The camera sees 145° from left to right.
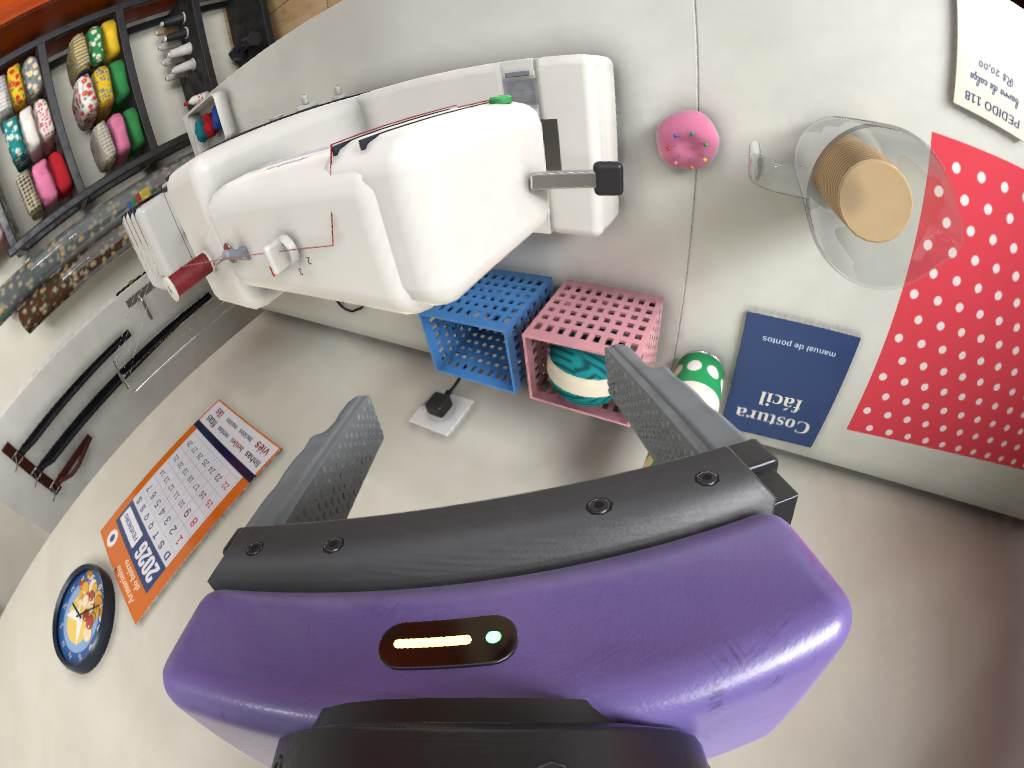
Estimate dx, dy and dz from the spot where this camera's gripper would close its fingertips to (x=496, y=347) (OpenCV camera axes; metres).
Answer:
(-0.012, -0.058, 0.402)

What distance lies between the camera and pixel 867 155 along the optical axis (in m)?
0.170

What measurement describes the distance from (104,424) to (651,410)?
1989mm

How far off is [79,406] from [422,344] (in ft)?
5.021

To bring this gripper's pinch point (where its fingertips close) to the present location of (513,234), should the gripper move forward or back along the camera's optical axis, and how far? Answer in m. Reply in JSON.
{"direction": "forward", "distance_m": 0.066}

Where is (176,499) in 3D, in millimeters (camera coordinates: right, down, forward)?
(-659, 227, 577)

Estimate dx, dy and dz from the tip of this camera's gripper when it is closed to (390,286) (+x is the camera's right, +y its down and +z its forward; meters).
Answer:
(-0.059, -0.061, 0.035)

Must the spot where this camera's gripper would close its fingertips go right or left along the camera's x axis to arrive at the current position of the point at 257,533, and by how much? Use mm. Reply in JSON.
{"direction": "left", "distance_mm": 47}

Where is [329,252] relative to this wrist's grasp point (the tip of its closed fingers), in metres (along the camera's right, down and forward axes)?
(-0.103, -0.086, 0.039)

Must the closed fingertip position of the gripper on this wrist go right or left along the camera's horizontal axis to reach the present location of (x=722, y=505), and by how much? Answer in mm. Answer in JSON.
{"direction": "right", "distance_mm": 46}

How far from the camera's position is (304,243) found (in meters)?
0.230

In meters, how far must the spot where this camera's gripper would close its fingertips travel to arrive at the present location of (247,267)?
0.273

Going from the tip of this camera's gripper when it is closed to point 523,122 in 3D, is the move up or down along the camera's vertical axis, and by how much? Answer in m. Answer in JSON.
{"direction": "up", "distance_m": 0.175}

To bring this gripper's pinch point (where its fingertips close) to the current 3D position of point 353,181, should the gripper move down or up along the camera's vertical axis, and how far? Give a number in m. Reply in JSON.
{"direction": "up", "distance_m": 0.109}

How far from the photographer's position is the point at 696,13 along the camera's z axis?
22.9cm

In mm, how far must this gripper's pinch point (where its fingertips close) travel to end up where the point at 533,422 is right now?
457

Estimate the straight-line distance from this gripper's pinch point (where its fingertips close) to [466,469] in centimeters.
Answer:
42.2

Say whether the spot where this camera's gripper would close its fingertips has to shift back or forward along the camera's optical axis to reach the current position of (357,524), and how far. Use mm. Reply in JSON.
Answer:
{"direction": "back", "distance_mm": 112}

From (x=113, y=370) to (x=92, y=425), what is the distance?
0.261 meters

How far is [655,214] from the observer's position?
39.8 centimetres
